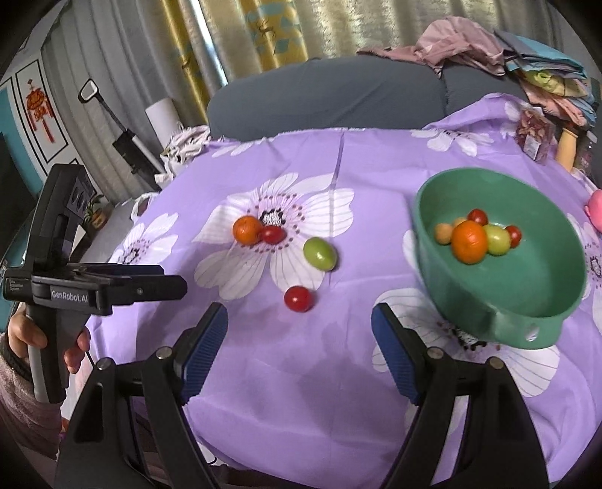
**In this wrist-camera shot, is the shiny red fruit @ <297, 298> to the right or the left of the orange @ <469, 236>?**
left

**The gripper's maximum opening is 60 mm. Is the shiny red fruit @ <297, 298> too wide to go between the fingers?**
no

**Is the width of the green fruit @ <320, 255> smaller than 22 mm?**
no

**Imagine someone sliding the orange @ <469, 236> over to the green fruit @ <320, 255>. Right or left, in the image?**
left

